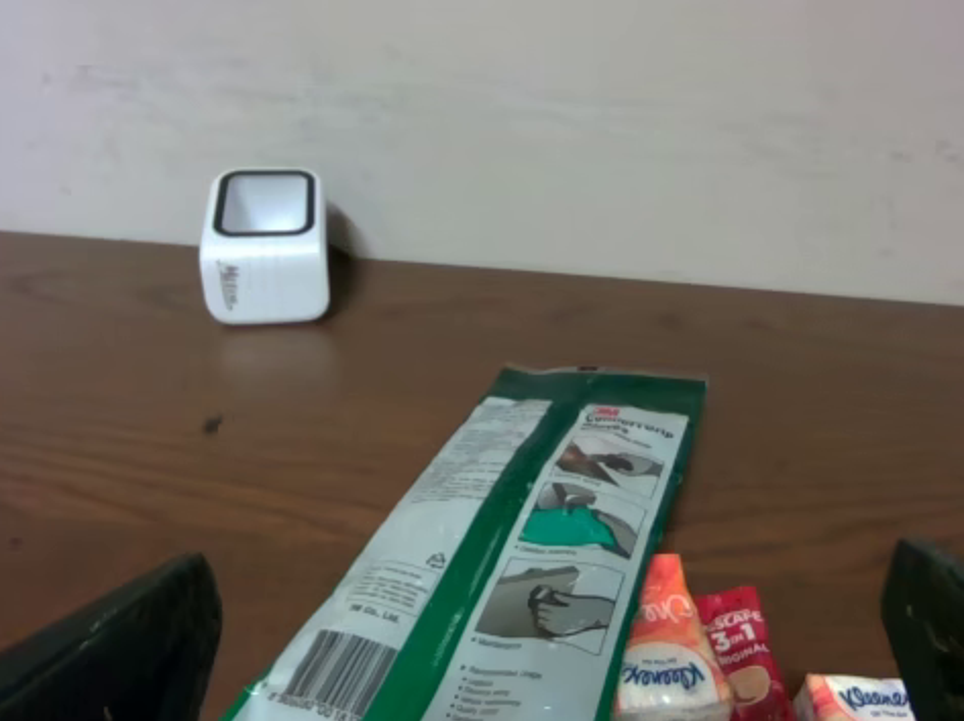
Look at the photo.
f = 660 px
For the green packet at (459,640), what's the left/right correction for the gripper?
Left by 3.1 cm
How far must the arm move sideways so the gripper is aligned with the barcode?
Left by 7.4 cm
As seen by the hand camera, should the hand move up or down to line up on the green packet?
Down
